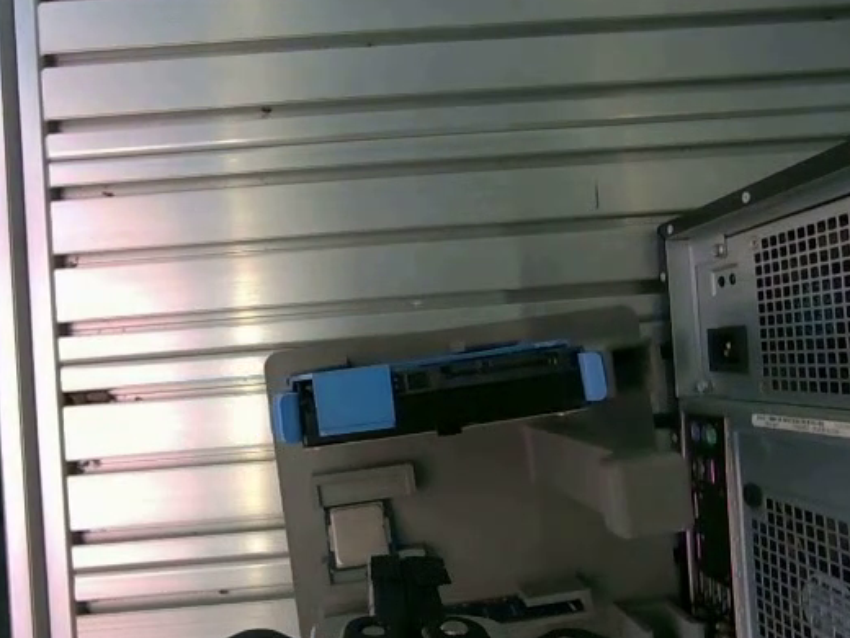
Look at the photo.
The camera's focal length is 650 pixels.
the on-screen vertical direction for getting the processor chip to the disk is up
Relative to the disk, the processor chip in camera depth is farther.
